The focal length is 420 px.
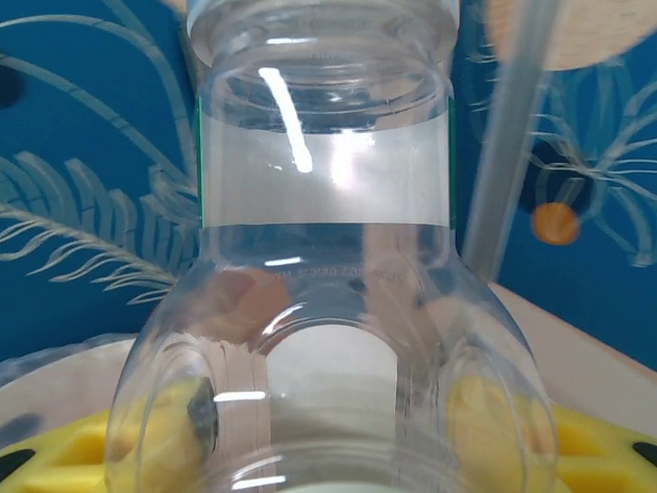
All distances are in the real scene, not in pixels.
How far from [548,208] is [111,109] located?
0.525m

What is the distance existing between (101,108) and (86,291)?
0.449ft

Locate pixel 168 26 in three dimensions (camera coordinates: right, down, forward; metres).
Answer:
(-0.106, -0.147, 0.276)

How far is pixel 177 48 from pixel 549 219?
0.499 metres

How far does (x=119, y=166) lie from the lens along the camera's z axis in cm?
29.4

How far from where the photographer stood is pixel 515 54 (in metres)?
0.500

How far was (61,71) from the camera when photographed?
25.2 cm

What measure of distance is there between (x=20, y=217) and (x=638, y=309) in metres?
0.631

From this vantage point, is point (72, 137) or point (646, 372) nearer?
point (72, 137)

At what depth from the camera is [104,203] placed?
298mm

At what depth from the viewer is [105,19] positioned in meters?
0.254

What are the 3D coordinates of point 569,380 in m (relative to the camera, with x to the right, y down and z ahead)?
(0.353, 0.197, 0.610)

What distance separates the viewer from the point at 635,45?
1.415ft

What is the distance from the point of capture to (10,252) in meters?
0.274

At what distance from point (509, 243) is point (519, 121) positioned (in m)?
0.178

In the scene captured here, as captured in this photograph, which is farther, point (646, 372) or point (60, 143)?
point (646, 372)

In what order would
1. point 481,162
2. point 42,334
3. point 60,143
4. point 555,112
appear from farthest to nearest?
point 481,162 → point 555,112 → point 42,334 → point 60,143

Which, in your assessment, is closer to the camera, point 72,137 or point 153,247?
point 72,137

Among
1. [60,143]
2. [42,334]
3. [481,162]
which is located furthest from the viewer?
[481,162]

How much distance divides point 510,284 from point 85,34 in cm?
61.0

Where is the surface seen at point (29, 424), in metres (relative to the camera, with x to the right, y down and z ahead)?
(-0.211, 0.125, 0.290)

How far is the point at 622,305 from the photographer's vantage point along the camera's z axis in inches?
20.48

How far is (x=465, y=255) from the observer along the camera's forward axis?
0.647 meters
